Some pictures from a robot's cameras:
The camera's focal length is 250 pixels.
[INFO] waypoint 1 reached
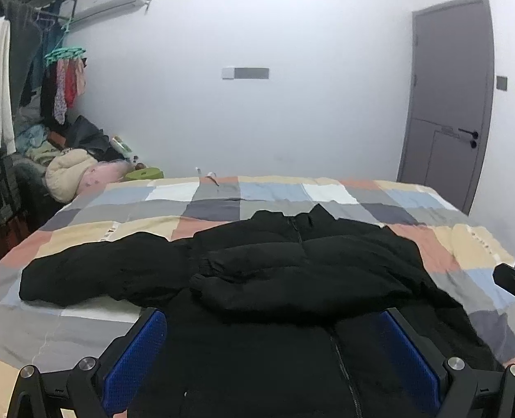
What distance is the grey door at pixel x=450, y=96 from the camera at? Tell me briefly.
Depth: 1.28m.

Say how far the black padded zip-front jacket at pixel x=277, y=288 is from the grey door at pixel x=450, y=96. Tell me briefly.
Looks like 1.87m.

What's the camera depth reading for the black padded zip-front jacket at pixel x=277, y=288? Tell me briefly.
Close to 0.36m.

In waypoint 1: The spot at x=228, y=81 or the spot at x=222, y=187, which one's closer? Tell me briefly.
The spot at x=222, y=187 is closer.

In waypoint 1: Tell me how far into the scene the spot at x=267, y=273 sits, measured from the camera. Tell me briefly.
Around 0.39m.

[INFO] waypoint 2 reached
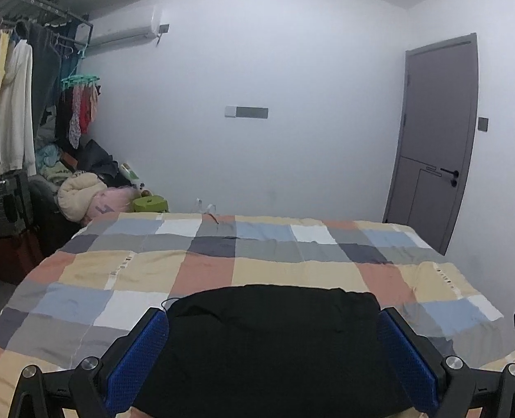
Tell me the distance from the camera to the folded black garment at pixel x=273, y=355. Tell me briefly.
I'd say 0.35m.

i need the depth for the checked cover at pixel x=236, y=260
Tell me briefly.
Roughly 0.90m from the viewpoint.

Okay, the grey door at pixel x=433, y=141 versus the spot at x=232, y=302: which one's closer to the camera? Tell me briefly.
the spot at x=232, y=302

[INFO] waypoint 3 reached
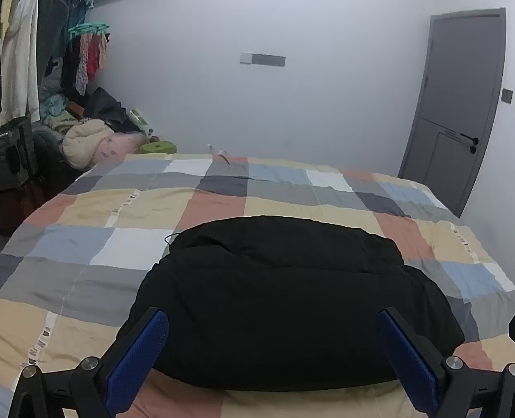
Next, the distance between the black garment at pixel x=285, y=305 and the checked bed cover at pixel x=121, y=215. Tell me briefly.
0.62m

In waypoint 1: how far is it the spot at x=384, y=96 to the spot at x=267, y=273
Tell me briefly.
About 2.03m apart.

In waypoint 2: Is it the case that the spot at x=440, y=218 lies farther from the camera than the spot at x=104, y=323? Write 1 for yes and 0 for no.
1

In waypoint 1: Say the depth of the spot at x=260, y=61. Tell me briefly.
Around 1.67m.

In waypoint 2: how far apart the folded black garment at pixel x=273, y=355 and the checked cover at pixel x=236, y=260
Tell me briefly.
About 0.56m, straight-line.

